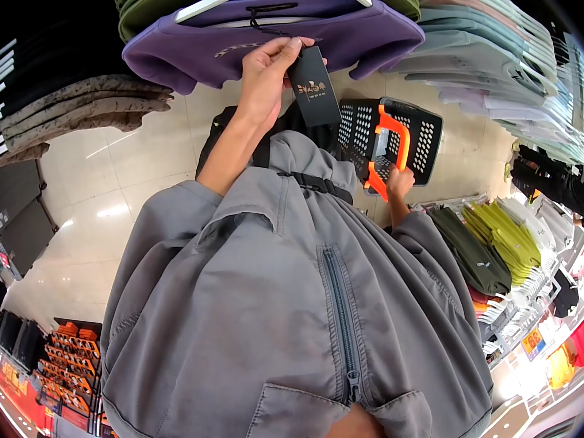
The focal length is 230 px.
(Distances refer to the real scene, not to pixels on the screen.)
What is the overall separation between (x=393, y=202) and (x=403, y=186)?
8.5 cm

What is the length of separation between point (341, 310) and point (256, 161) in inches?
9.10

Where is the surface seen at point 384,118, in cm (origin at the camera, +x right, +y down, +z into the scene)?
(30.2, -33.2, 63.8)

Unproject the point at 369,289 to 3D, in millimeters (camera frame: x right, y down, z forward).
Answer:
(71, 63, 189)

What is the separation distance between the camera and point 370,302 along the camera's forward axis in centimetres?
18.1

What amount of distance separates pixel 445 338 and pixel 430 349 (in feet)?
0.13

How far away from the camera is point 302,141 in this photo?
1.106 feet

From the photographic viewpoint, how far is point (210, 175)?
0.875ft

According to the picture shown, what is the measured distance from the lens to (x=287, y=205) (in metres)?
0.26

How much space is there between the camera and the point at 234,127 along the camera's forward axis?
0.773ft

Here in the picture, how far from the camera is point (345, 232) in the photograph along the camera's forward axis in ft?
0.81

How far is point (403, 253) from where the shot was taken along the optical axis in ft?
0.94

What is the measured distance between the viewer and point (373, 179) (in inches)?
29.73

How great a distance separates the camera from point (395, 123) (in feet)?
1.83

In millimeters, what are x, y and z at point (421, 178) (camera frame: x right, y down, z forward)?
(692, -224, 1050)

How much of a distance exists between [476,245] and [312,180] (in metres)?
1.27

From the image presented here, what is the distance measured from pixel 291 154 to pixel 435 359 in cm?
31.8
